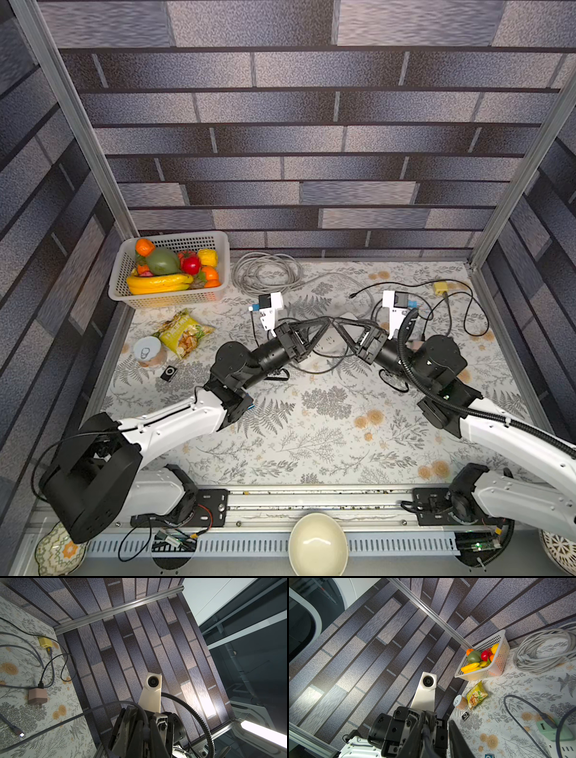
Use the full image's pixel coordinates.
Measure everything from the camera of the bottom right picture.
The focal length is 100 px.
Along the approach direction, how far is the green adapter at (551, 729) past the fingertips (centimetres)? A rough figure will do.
7 centimetres forward.
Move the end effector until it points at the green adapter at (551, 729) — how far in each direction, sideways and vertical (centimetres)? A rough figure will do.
Go 25 centimetres right and 11 centimetres down.
